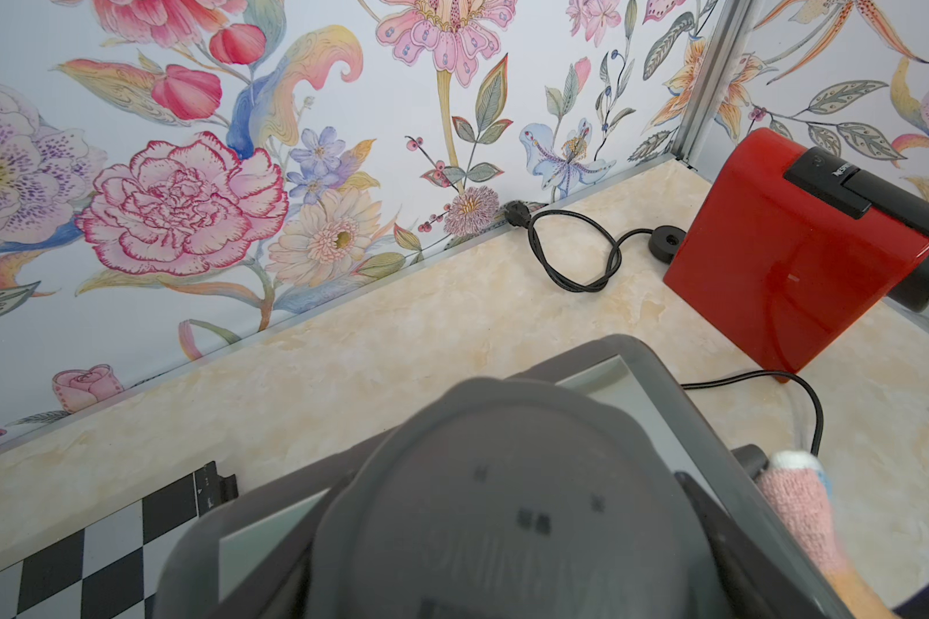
1. how much further does the gripper need to advance to be level with the red coffee machine at (805, 239)
Report lengths in centimetres. No need to be exact.
Approx. 29 centimeters.
2. Please tell me how far I should go up or down in the gripper's frame to center on the checkerboard at (86, 585). Report lengths in centimetres. No need to be exact.
22 centimeters down.
3. What side-to-side motion aligns the claw with the checkerboard at (86, 585)? Report lengths in centimetres. No need to be exact.
31 centimeters left.
4. Advance the TCP 5 centimeters along its approach direction: would it remain short of the checkerboard at (86, 585)?
Yes.
5. Looking down from my wrist, is the red coffee machine at (805, 239) off to my left?
No.
